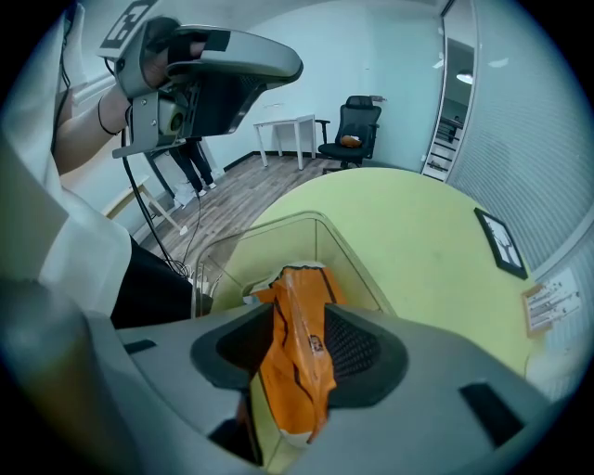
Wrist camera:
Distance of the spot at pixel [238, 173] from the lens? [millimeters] Approx. 2324 mm.
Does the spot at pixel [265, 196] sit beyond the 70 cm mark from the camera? Yes.
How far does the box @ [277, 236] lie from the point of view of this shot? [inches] Approx. 5.9 in.
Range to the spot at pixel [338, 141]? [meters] Approx. 1.525 m.
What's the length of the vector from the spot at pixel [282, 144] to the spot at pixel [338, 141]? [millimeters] Approx. 1340 mm.
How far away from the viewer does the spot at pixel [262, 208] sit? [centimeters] Approx. 156.3 cm.
